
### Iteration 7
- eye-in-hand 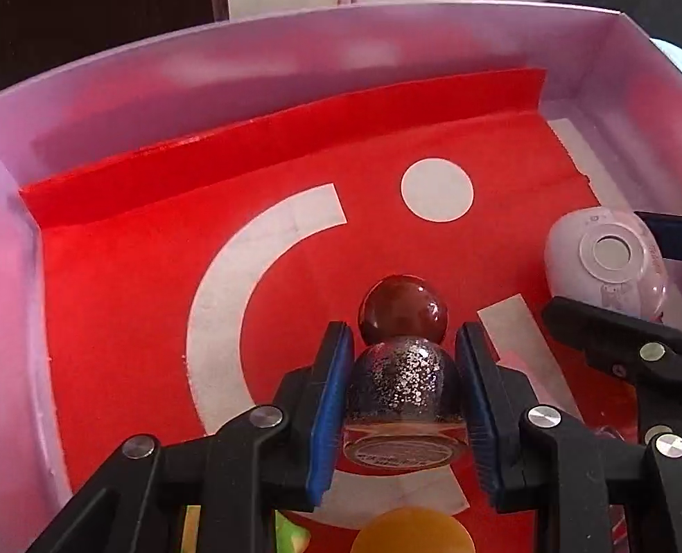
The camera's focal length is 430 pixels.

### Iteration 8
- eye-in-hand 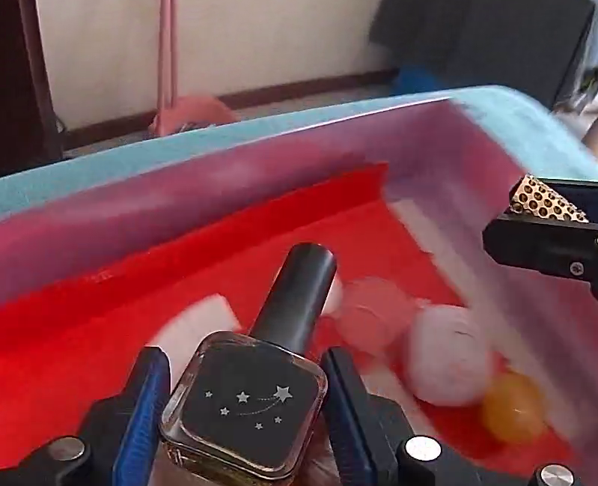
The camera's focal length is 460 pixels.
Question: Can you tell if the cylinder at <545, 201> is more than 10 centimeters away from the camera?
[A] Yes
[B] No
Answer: [A]

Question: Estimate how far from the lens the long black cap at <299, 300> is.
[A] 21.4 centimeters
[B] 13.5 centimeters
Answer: [B]

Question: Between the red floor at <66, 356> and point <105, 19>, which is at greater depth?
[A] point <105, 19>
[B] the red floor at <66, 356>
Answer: [A]

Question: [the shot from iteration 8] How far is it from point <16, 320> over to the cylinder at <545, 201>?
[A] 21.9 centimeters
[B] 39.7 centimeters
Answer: [A]

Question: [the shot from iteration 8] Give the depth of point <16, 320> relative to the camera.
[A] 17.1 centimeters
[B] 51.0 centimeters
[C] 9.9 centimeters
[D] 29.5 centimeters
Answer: [A]

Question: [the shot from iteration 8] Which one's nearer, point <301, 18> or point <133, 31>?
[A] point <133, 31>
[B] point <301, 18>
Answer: [A]

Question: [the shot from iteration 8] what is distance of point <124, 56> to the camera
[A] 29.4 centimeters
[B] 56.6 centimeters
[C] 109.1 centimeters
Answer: [C]

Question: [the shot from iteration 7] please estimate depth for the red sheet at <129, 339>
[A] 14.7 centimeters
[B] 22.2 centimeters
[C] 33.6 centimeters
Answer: [A]

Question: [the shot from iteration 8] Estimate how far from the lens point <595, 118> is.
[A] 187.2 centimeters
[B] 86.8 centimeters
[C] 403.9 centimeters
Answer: [A]

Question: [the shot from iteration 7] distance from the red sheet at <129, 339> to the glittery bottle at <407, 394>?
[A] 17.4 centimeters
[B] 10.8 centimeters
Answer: [B]

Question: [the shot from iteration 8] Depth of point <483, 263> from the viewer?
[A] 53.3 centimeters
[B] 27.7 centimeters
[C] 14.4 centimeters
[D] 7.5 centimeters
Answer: [B]

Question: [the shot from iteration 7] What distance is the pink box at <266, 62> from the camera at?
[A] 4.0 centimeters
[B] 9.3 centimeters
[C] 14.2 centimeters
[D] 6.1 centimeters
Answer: [C]

